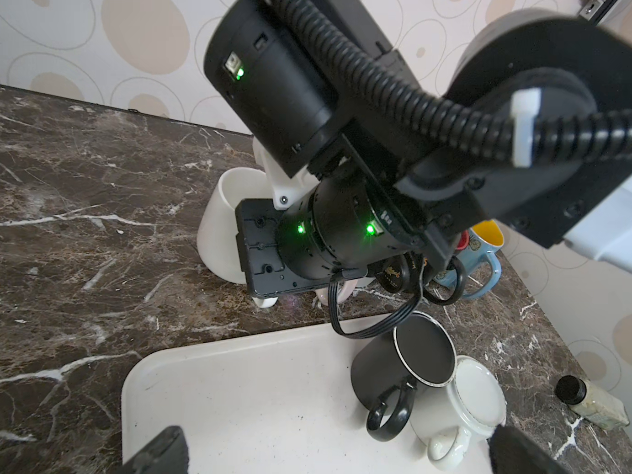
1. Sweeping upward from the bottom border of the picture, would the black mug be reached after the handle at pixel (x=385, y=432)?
yes
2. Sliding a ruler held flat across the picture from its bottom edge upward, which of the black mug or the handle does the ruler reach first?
the handle
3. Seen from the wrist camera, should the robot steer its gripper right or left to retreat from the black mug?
left
